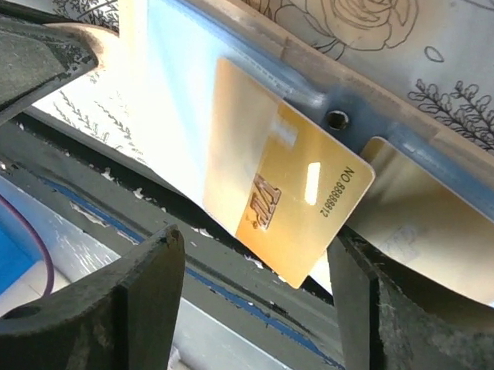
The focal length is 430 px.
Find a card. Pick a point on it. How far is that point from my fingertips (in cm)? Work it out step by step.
Where the fingertips would meet: at (255, 231), depth ≈ 14.9 cm
Card: at (287, 182), depth ≈ 13.6 cm
Forward = object depth − fingertip depth = 13.6 − 14.9 = -1.3 cm
Right of the fingertips ≈ 1.0 cm
Down from the fingertips ≈ -1.7 cm
Total distance = √(forward² + right² + down²) = √((-1.3)² + 1.0² + (-1.7)²) = 2.4 cm
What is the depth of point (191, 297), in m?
0.33
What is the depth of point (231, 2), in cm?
11.4
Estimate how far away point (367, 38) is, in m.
0.10
